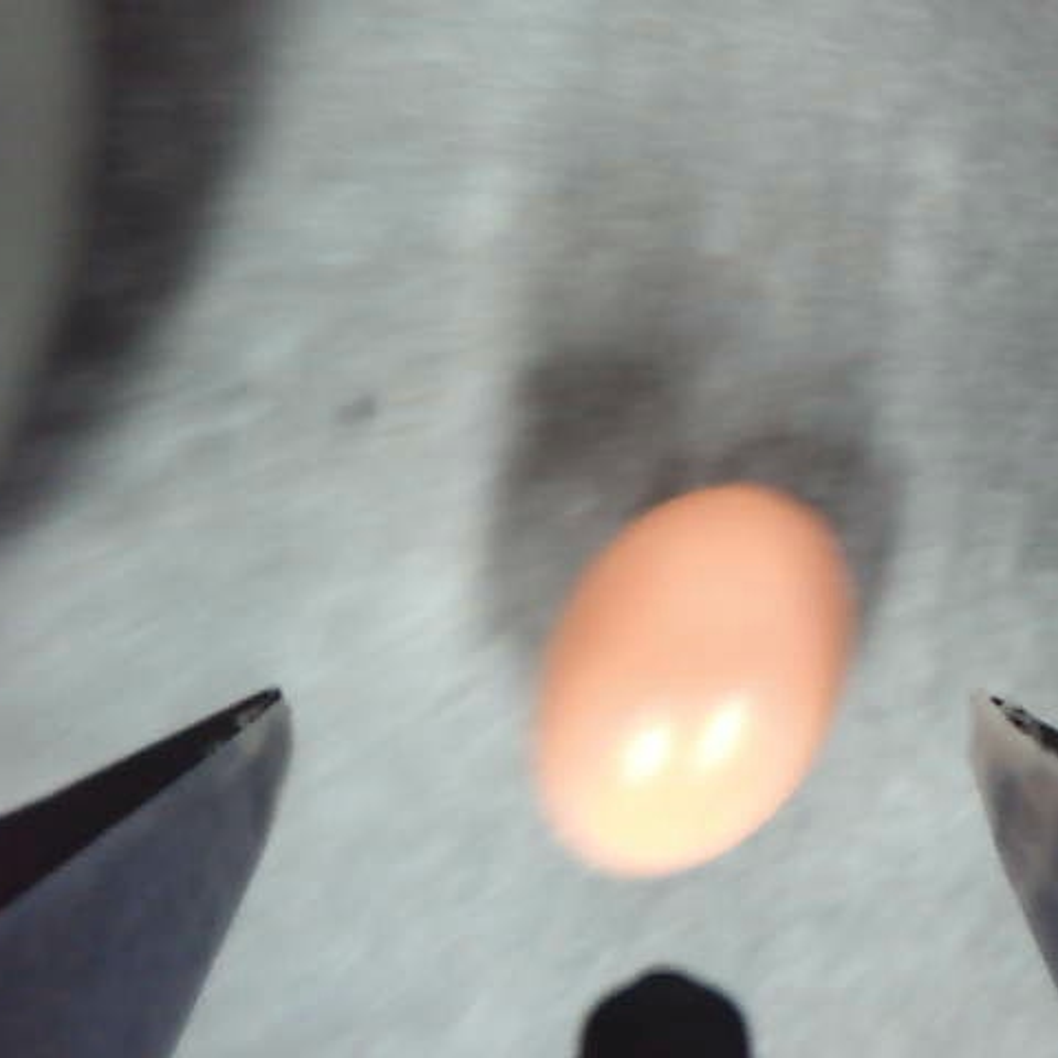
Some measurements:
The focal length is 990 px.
Can you estimate how wide the egg at 693,673 actually is?
A. 24 mm
B. 42 mm

B. 42 mm

Could you estimate how far the egg at 693,673 is from the camera?
A. 299 mm
B. 136 mm

B. 136 mm

Please, the length of the egg at 693,673?
A. 96 mm
B. 60 mm

B. 60 mm

